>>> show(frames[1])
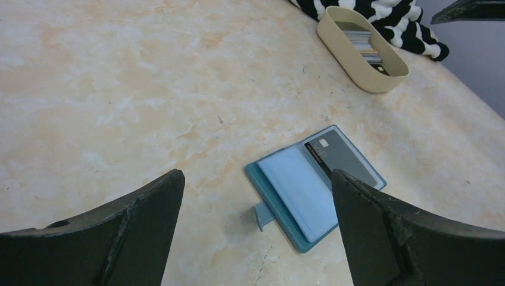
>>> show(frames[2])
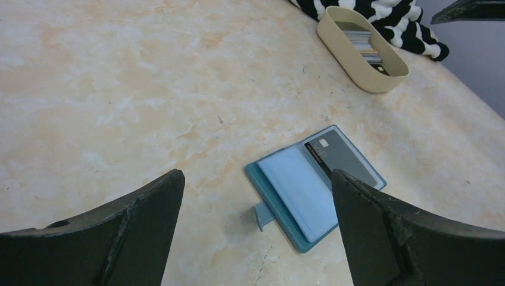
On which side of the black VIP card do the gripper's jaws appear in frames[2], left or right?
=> left
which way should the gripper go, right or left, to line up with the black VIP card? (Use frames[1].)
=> right
